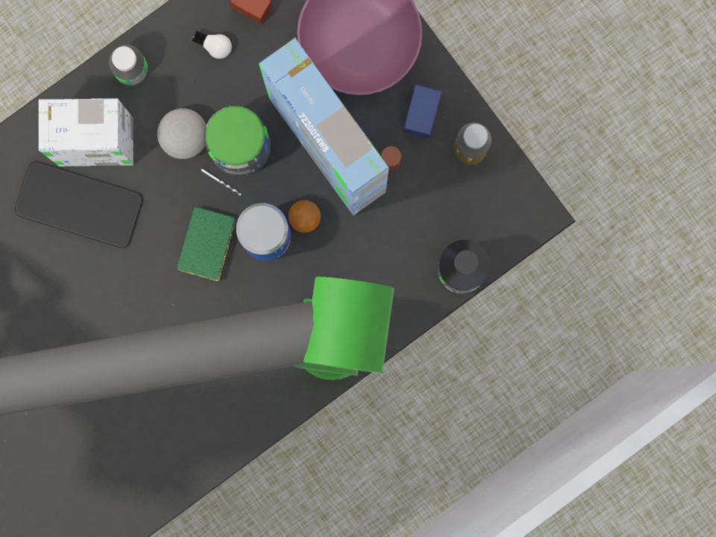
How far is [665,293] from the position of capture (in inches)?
127.22

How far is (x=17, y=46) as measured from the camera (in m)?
3.26

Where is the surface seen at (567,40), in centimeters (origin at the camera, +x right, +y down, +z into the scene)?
(34.8, -37.8, 325.9)

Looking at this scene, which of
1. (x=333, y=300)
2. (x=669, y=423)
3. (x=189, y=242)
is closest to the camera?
(x=333, y=300)

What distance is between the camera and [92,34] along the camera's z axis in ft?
10.70

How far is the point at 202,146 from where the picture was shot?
259.9cm

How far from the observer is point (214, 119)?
2.53m

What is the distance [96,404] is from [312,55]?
1.794ft

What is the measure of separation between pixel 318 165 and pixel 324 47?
0.17 m

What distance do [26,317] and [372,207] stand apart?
485mm

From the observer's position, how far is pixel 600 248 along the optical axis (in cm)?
323.6

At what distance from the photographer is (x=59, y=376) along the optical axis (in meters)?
2.06

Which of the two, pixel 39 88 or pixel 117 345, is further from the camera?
pixel 39 88

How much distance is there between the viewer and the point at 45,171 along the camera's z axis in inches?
103.55

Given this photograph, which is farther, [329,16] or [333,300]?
[329,16]

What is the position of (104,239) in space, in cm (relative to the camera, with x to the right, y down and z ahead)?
(-33.9, -3.8, 262.4)

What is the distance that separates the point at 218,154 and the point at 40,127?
0.23 metres
